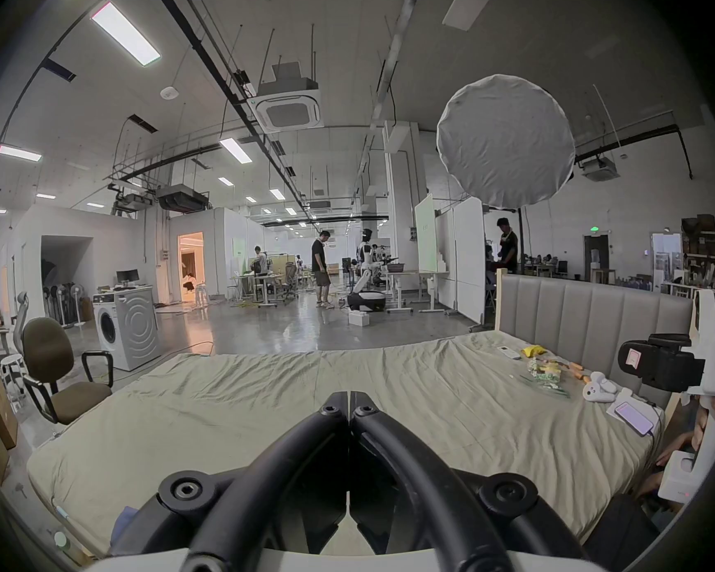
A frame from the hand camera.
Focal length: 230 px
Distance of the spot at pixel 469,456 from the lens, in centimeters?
39.3 centimeters

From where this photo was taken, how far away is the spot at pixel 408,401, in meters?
0.650 meters

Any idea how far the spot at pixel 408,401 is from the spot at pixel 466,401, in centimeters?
18.2 centimeters

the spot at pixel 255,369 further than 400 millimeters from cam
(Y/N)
Y

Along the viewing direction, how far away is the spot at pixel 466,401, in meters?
0.605 meters

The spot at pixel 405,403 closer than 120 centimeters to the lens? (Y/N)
Y

